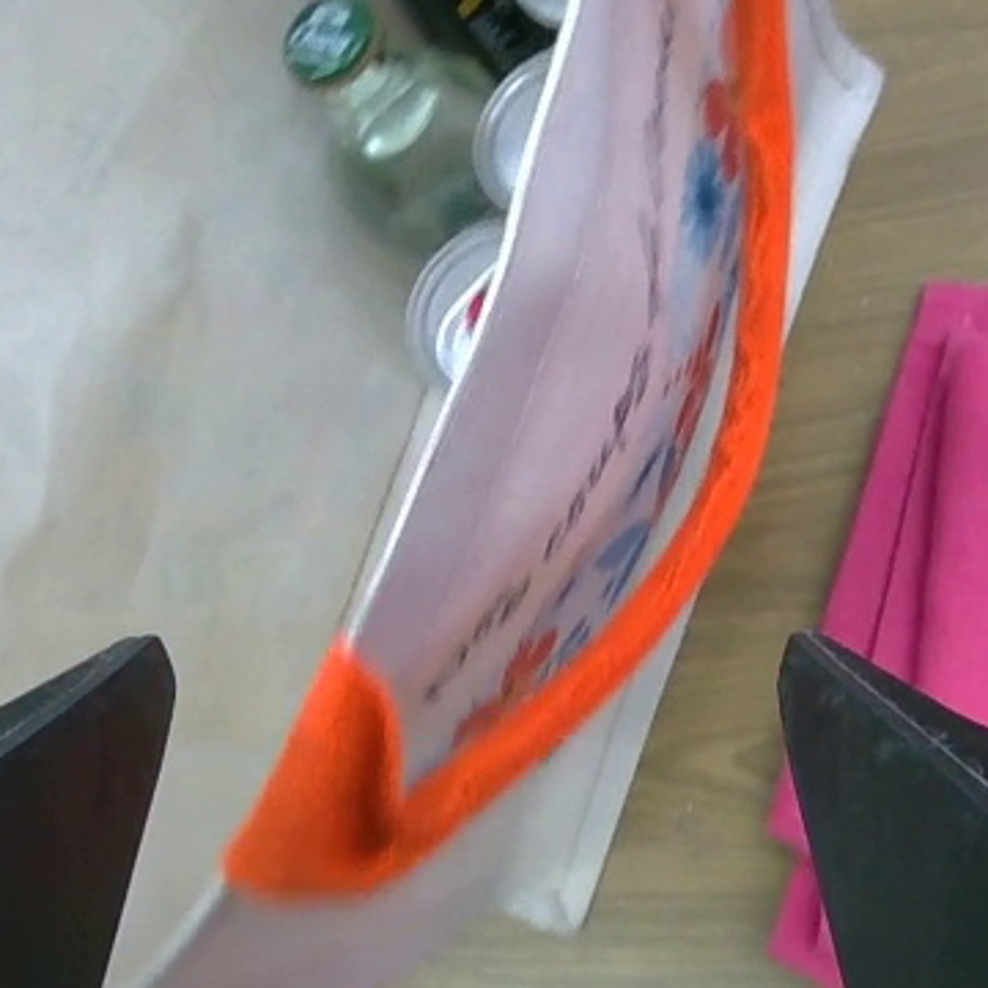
> fingertips to the bottle, forward component along the gripper's pointing direction only, in centimetres?
20.7 cm
> what sideways move puts the gripper in line with the orange handle near (336,824), in centimetres?
Left 2.0 cm
> how far forward along the approach axis is the bag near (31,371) relative to the finger tips
[centimetres]
14.1 cm
> Should you shift left or right to be lined up with the bag?
Left
> can u tell if the bottle is left or right of gripper
Left
